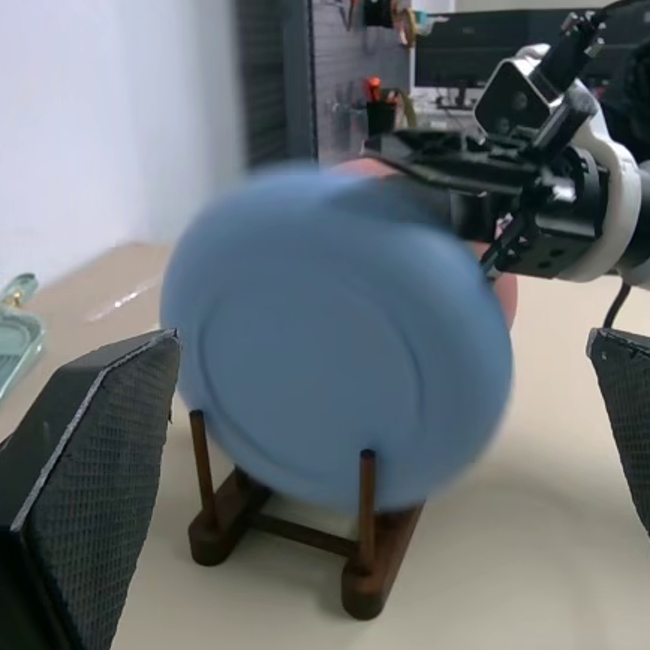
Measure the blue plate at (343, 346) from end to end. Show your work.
Real size ≈ 17.4 cm
Endpoints: (222, 199), (453, 478)
Apparent size = √((453 − 222)² + (478 − 199)²) = 362 px
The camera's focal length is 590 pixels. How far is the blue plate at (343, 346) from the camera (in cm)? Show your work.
Depth = focal length × real size ÷ apparent size = 590 × 17.4 ÷ 362 = 28.4 cm
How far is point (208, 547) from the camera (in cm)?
33.3
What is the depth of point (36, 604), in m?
0.061
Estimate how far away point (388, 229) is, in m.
0.254
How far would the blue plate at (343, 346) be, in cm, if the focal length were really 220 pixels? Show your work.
Depth = focal length × real size ÷ apparent size = 220 × 17.4 ÷ 362 = 10.6 cm
